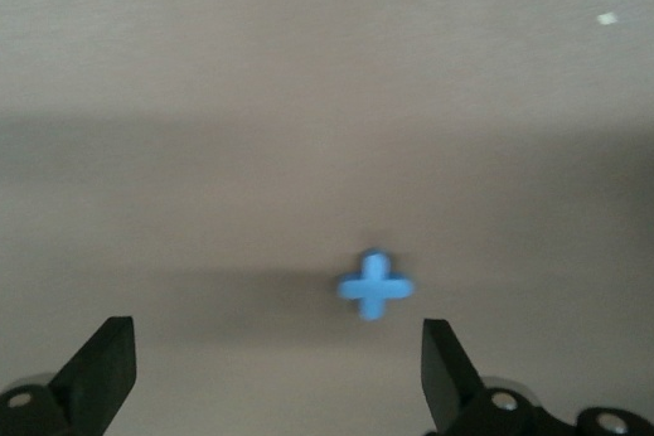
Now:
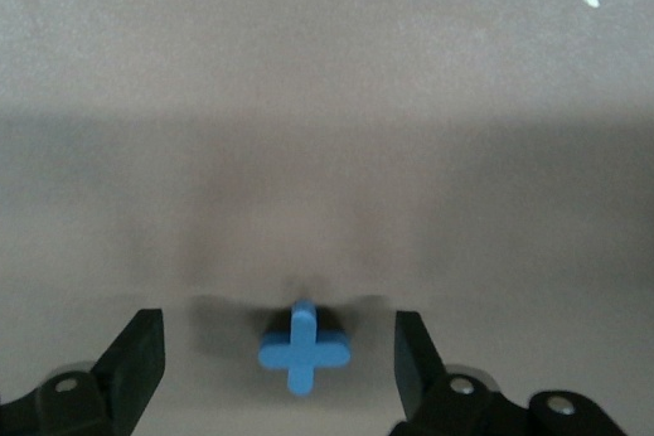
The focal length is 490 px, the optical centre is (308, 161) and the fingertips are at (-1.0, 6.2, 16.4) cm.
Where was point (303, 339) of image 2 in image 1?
[375, 275]
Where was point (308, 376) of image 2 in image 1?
[379, 305]
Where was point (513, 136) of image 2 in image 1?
[539, 125]
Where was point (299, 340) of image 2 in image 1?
[371, 277]
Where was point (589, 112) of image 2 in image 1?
[602, 106]
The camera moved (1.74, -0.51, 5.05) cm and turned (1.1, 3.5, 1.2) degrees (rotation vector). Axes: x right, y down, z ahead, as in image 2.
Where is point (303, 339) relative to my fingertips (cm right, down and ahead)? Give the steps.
In image 1: (375, 275)
Lens distortion: small
With the camera's turn undone = (375, 275) rotated by (-1.1, -3.5, -1.2) degrees = (347, 283)
Parallax in y = 283 - 339 = -56 px
Pixels from centre = 283 - 161 = 122 px
Depth = (focal length · move down - pixels from centre · move ahead) / parallax = (490 · (-0.51) - 122 · 5.05) / (-56) = (-249.9 - 616.1) / (-56) = -866 / (-56) = 15.5 cm
Right of the camera = (x - centre x) · depth / focal length = (303 - 308) · 15.5 / 490 = -0.2 cm
Down from the camera = (y - centre y) · depth / focal length = (339 - 161) · 15.5 / 490 = 5.6 cm
From the fingertips = (right, down, depth) - fingertips = (-0.2, 5.6, 15.5) - (-1.0, 6.2, 16.4) = (0.8, -0.6, -0.9) cm
Would closing now pinch that exact spot? yes
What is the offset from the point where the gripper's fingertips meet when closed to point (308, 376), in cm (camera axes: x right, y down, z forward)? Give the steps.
In image 1: (379, 305)
Lens distortion: small
With the camera's turn undone = (379, 305) rotated by (-1.1, -3.5, -1.2) degrees = (352, 313)
Parallax in y = 313 - 376 = -63 px
Pixels from centre = 313 - 161 = 152 px
Depth = (focal length · move down - pixels from centre · move ahead) / parallax = (490 · (-0.51) - 152 · 5.05) / (-63) = (-249.9 - 767.6) / (-63) = -1017.5 / (-63) = 16.2 cm
Right of the camera = (x - centre x) · depth / focal length = (308 - 308) · 16.2 / 490 = 0.0 cm
Down from the camera = (y - centre y) · depth / focal length = (376 - 161) · 16.2 / 490 = 7.1 cm
From the fingertips = (right, down, depth) - fingertips = (0.0, 7.1, 16.2) - (-1.0, 6.2, 16.4) = (1.0, 0.9, -0.2) cm
Would closing now pinch that exact spot? yes
